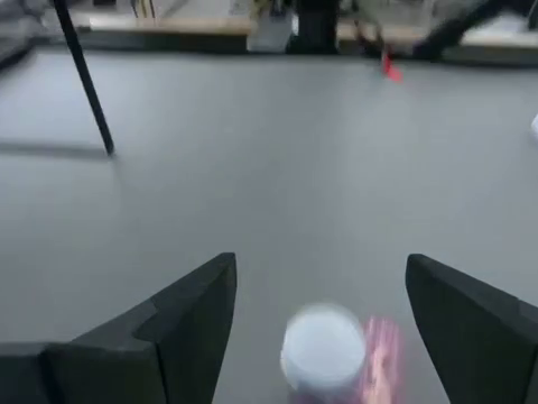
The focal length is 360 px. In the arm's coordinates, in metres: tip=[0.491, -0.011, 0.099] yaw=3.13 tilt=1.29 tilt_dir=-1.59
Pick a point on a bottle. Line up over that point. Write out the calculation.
Bottle: at (323, 348)
Going straight down, the gripper lands at: (318, 315)
Gap right in the picture ≈ 0.001 m
Gap up in the picture ≈ -0.011 m
Picture right, in the arm's axes = (cos(yaw), sin(yaw)) = (cos(3.13), sin(3.13)) = (-1.000, 0.012)
Picture up, in the arm's axes = (-sin(yaw), cos(yaw)) = (-0.012, -1.000)
Move = gap right · picture right + gap up · picture up = 0.001 · (-1.000, 0.012) + (-0.011) · (-0.012, -1.000) = (-0.001, 0.011) m
Goal = tip + move = (0.491, -0.011) + (-0.001, 0.011) = (0.490, 0.000) m
Length of the move = √((-0.001)² + 0.011²) = 0.011 m
Lined up before the move (within 0.02 m)? 0.011 < 0.02, so yes
